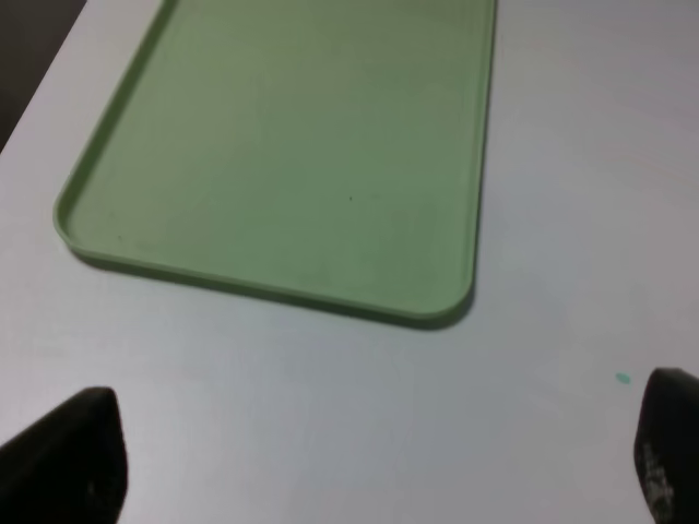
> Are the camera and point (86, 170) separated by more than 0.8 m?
no
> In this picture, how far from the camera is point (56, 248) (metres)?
0.406 m
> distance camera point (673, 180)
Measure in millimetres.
471 mm
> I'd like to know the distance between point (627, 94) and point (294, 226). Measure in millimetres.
288 mm
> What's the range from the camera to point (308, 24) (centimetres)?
53.5 cm
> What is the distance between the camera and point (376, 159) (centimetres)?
46.0 cm
